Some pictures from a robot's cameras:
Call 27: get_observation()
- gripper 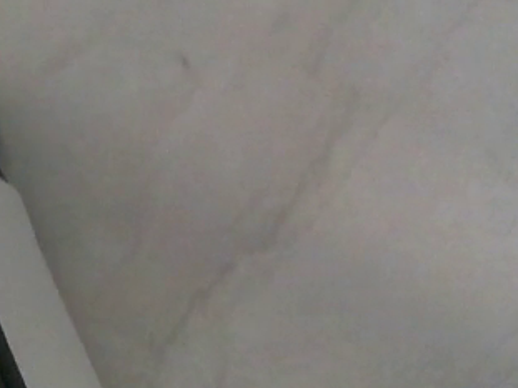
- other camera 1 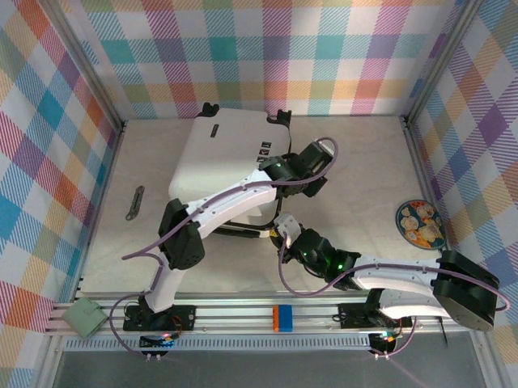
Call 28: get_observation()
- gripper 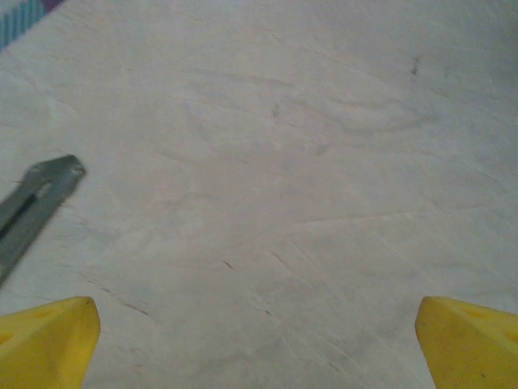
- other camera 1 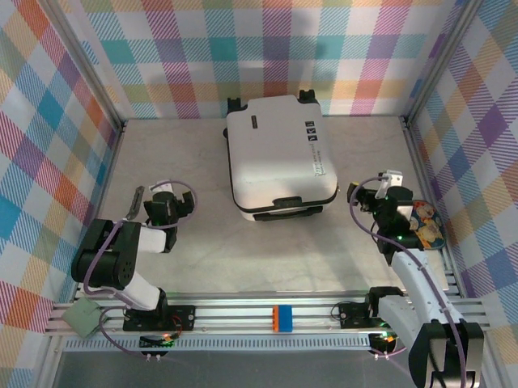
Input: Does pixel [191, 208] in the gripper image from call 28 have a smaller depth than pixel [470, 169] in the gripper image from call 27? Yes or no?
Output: yes
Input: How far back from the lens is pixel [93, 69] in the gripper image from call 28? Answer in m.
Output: 0.234 meters
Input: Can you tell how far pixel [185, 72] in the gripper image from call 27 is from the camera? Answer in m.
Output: 0.334 meters
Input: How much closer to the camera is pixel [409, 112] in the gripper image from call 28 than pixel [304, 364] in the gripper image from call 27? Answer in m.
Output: 0.074 meters
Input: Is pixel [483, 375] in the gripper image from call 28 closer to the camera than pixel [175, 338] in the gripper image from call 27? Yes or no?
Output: yes
